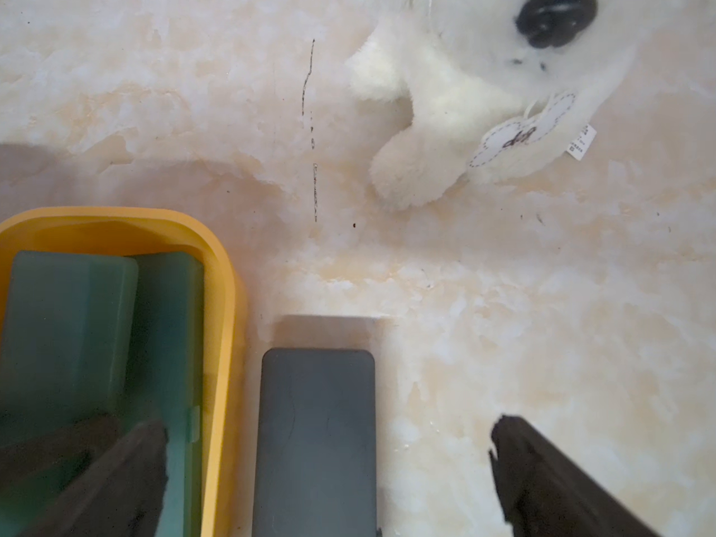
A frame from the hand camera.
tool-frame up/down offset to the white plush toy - Up: 9.6 cm
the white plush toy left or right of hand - Right
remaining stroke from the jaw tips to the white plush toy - 6.2 cm
